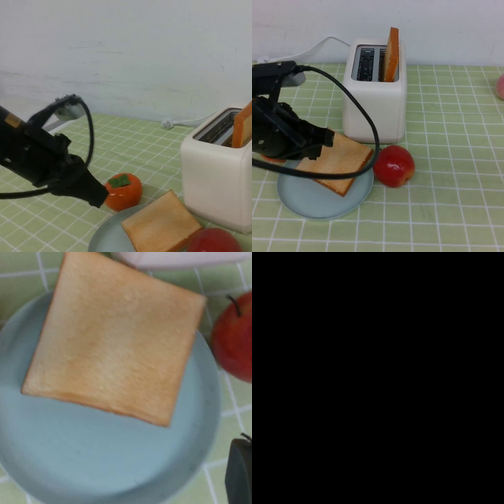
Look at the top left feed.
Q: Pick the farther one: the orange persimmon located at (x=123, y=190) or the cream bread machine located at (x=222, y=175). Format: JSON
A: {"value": "orange persimmon"}
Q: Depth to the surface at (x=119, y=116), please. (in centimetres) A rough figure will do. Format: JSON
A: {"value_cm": 118}
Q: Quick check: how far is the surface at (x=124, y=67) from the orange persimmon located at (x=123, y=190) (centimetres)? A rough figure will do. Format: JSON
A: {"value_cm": 57}
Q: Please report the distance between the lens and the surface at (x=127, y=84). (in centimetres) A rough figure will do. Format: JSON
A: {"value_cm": 113}
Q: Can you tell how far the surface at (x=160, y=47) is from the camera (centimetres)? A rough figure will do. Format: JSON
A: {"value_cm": 95}
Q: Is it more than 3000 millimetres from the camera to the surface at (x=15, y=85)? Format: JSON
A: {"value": false}
